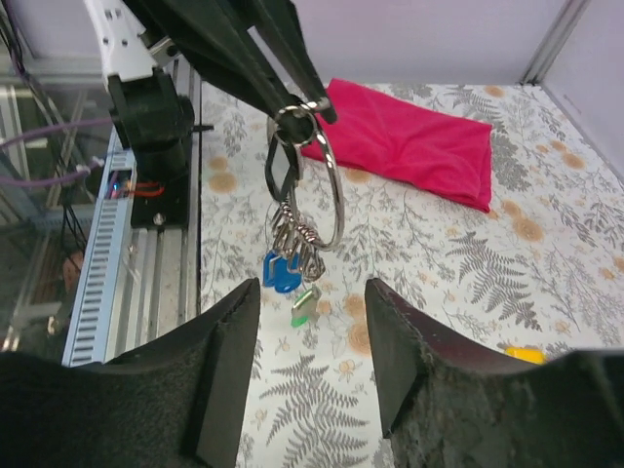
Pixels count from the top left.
* **depth of the spot at pixel column 217, row 249:** 0.479 meters.
* **the spot at pixel column 562, row 261 range from camera:** 0.532 meters.
* **farther from viewpoint the spot at pixel column 98, row 231 vs the spot at pixel column 253, row 165:** The spot at pixel column 253, row 165.
* **the spot at pixel column 411, row 153 ↔ the spot at pixel column 217, row 249 distance:** 0.328 meters.
